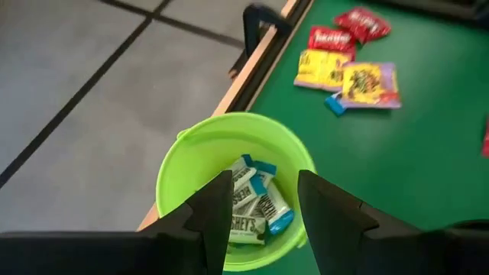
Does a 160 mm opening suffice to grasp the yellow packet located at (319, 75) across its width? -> Yep
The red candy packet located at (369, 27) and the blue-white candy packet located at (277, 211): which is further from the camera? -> The red candy packet
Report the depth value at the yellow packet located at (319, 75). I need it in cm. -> 39.8 cm
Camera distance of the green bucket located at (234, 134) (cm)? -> 27.9 cm
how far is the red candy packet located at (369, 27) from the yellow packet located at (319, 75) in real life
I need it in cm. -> 13.6 cm
